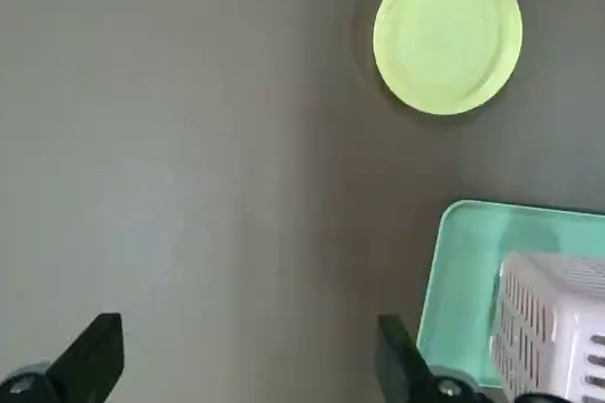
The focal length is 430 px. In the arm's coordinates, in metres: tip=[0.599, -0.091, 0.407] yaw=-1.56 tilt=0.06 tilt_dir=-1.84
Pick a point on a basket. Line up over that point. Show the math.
Basket: at (559, 343)
Where the gripper would land: (254, 175)
Error right in the image ~ 0.237 m
Error up in the image ~ -0.102 m
Image right, in the arm's axes = (cos(yaw), sin(yaw)) = (cos(-1.56), sin(-1.56)) = (0.011, -1.000)
Image up, in the arm's axes = (-sin(yaw), cos(yaw)) = (1.000, 0.011)
Move = error right * image right + error up * image up = 0.237 * (0.011, -1.000) + (-0.102) * (1.000, 0.011) = (-0.099, -0.238) m
New position = tip + move = (0.599, -0.091) + (-0.099, -0.238) = (0.500, -0.329) m
Distance to move = sqrt((-0.099)**2 + (-0.238)**2) = 0.258 m
Already lined up (within 0.02 m)? 0.258 >= 0.02, so no
